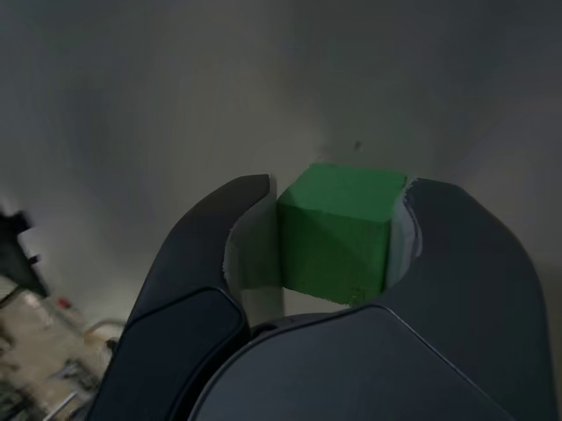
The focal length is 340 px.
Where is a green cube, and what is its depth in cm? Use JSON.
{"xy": [338, 231], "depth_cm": 10.4}
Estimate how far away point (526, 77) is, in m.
0.11
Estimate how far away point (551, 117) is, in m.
0.12
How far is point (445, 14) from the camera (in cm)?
11.5
